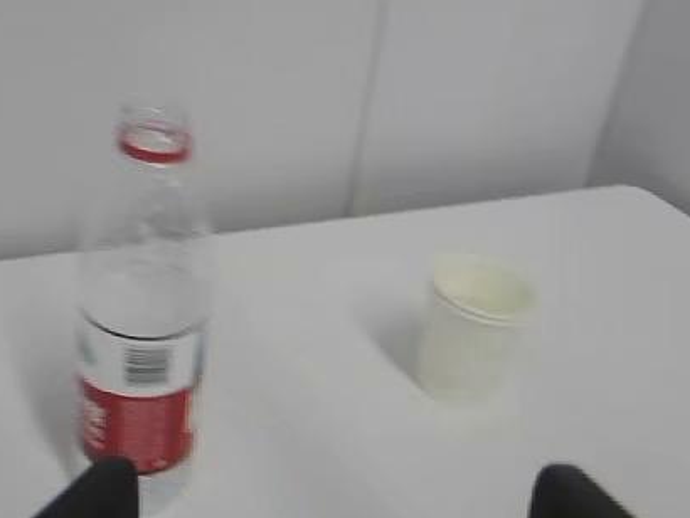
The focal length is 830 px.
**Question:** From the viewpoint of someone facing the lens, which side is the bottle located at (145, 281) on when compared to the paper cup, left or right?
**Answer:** right

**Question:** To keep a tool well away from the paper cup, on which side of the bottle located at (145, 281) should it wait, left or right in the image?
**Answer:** left

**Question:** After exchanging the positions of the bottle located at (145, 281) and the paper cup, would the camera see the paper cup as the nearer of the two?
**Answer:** yes

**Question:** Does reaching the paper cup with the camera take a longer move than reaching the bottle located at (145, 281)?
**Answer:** yes

